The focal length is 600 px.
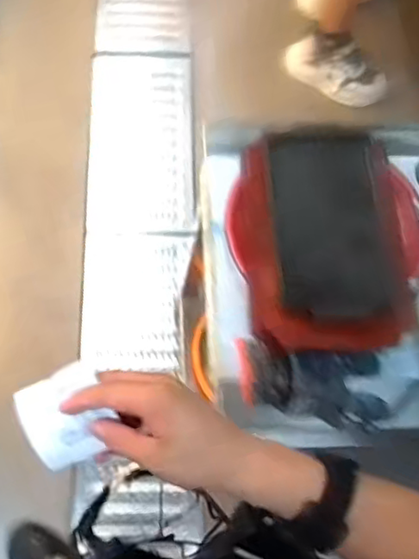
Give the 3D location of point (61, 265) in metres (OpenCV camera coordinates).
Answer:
(-0.391, -0.039, 1.526)

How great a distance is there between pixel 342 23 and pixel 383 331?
1133 mm

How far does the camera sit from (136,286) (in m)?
1.596

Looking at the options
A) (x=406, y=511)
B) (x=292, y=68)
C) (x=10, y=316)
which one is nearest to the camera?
(x=406, y=511)

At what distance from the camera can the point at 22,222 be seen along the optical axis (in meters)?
1.551

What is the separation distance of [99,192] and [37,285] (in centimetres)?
36.2

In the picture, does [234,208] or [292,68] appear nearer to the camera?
[234,208]

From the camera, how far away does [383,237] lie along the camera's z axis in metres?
0.701

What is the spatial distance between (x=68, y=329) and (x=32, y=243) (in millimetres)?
255

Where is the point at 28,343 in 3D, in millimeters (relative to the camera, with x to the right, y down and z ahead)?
(-463, 162, 1470)

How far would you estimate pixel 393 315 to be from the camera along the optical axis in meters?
0.707

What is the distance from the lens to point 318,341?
695mm

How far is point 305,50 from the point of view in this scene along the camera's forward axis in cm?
173.8

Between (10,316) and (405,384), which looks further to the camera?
(10,316)

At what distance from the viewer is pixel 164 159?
1.741 metres

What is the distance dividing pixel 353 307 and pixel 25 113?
3.930 ft

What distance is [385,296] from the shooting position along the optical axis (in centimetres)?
70.7

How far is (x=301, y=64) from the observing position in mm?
1795

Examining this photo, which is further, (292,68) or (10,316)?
(292,68)

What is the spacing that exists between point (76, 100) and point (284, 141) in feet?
3.528

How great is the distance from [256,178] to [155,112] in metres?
1.142

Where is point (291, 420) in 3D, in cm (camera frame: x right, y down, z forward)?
(8.9, 15.7, 68.8)

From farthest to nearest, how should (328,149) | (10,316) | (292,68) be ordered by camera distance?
(292,68) → (10,316) → (328,149)
